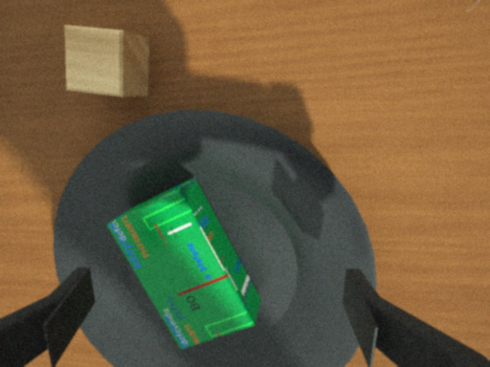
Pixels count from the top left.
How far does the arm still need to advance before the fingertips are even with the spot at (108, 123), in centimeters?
It's 5.9 centimeters.
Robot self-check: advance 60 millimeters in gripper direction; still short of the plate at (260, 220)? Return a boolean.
False
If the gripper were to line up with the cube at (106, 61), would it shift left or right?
left
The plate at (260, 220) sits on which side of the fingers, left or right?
Should be right.
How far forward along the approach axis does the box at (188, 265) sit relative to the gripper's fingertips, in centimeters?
Close to 1.8 centimeters.
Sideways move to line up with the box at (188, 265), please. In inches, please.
Estimate: 0.6 inches left.
